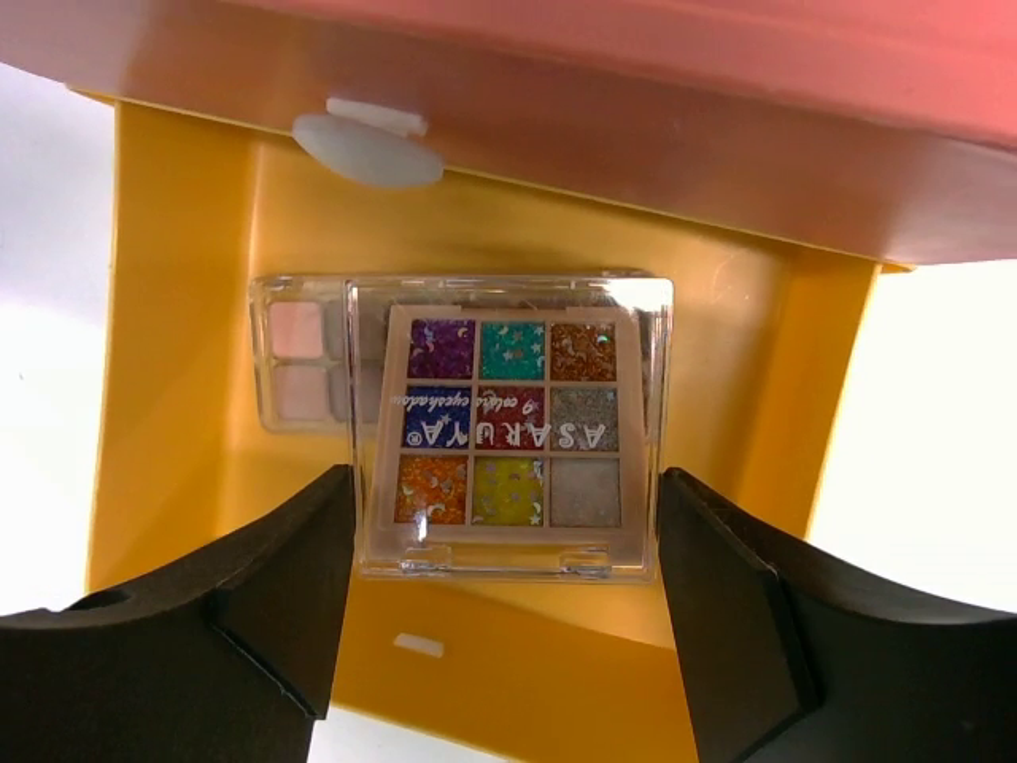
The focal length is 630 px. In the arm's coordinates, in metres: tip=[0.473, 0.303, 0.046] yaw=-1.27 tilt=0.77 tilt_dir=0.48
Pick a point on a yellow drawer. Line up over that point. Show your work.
Yellow drawer: at (556, 671)
Where the gripper would land: (508, 480)
Error right in the picture ≈ 0.006 m
Error up in the picture ≈ -0.074 m
Picture right, in the arm's axes = (cos(yaw), sin(yaw)) = (cos(-1.27), sin(-1.27)) = (0.296, -0.955)
Picture up, in the arm's axes = (-sin(yaw), cos(yaw)) = (0.955, 0.296)
Move = error right × picture right + error up × picture up = 0.006 × (0.296, -0.955) + (-0.074) × (0.955, 0.296) = (-0.069, -0.028) m
New position = tip + move = (0.473, 0.303) + (-0.069, -0.028) = (0.404, 0.275) m
Distance to move = √((-0.069)² + (-0.028)²) = 0.074 m
Lined up before the move (within 0.02 m)? 0.074 ≥ 0.02, so no
